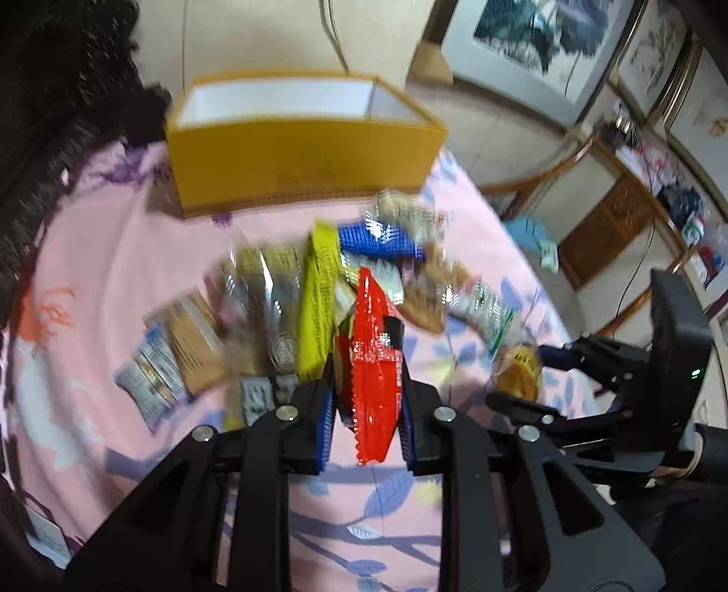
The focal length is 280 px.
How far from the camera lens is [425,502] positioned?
178 mm

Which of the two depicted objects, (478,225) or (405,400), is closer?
(405,400)

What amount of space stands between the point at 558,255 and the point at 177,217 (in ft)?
3.604

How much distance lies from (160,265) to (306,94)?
362 millimetres

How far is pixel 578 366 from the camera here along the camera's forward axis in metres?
0.169

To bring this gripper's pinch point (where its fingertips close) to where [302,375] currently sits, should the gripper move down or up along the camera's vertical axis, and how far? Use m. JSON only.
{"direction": "down", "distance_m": 0.024}

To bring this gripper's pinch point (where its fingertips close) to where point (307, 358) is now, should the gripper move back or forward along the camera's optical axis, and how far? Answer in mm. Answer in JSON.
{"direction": "forward", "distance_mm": 60}

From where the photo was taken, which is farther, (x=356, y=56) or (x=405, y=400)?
(x=356, y=56)

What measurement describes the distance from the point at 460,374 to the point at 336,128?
27.6cm

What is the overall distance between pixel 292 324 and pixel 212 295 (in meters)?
0.112

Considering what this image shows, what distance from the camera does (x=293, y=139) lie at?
247 millimetres

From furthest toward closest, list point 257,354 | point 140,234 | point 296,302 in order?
1. point 140,234
2. point 296,302
3. point 257,354

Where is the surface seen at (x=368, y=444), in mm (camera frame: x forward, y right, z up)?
(77, 2, -48)

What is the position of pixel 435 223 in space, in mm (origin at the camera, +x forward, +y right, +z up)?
(292, 79, 72)

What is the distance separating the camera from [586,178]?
74.9cm

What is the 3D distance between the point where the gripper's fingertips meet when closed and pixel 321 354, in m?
0.073

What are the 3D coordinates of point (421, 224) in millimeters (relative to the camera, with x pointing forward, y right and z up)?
(284, 61, 68)

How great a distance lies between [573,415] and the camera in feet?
0.814

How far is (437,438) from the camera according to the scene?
71 millimetres

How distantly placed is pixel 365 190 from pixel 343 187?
0.105ft

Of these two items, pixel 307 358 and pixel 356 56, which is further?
pixel 356 56

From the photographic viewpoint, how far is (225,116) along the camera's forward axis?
36.2 cm

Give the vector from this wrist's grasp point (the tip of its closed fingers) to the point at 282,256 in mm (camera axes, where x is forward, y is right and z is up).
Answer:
(54, -55, 58)

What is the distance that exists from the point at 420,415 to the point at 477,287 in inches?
9.87

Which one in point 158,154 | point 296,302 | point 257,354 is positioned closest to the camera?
point 257,354

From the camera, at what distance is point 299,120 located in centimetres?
23.1

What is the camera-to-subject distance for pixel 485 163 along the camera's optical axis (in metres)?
0.780
